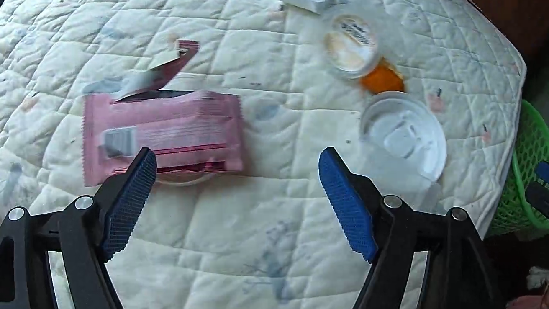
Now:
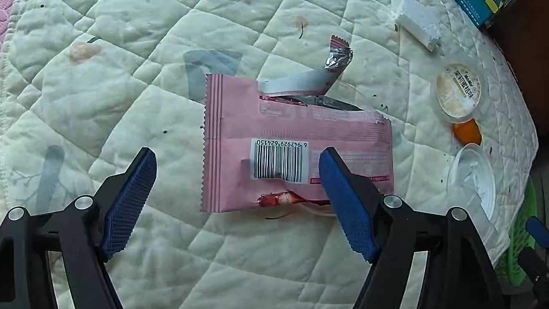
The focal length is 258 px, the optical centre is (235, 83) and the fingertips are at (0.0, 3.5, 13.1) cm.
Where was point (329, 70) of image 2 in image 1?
[155, 70]
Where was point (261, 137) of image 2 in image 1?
[109, 129]
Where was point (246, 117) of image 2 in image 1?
[103, 118]
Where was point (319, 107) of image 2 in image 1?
[152, 99]
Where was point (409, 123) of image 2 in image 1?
[293, 92]
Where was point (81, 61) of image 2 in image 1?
[29, 109]
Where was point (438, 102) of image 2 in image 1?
[330, 62]
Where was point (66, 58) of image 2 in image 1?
[20, 109]
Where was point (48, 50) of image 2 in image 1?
[10, 107]
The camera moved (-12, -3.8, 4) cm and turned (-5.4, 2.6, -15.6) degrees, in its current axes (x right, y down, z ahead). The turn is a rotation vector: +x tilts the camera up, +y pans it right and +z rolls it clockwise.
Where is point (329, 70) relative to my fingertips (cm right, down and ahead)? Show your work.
Same point in image 1: (155, 70)
Lens distortion: small
Without the rotation = (155, 70) rotated by (5.4, -2.6, 15.6) degrees = (151, 22)
Parallax in x = 151 - 329 = -178 px
Pixels from centre = 151 - 235 = -84 px
Depth = (focal length * move right - pixels from centre * move ahead) / parallax = (258 * (-12) - (-84) * 4) / (-178) = (-3096 - (-336)) / (-178) = -2760 / (-178) = 15.5 cm
Right of the camera ≈ 5.9 cm
Down from the camera ≈ -0.8 cm
From the fingertips = (right, down, depth) - fingertips = (5.9, -0.8, 15.5) - (0.0, 3.5, 13.1) = (5.9, -4.3, 2.4) cm
Between the fingers? no
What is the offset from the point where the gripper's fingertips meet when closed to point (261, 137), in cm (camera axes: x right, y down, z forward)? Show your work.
Same point in image 1: (109, 129)
Lens distortion: too large to triangulate
Depth ≈ 13.3 cm
Right of the camera = (x - centre x) * depth / focal length = (261 - 235) * 13.3 / 258 = 1.3 cm
Down from the camera = (y - centre y) * depth / focal length = (137 - 83) * 13.3 / 258 = 2.8 cm
From the fingertips = (right, down, depth) - fingertips = (1.3, 2.8, 13.3) - (0.0, 3.5, 13.1) = (1.3, -0.7, 0.2) cm
Between the fingers? yes
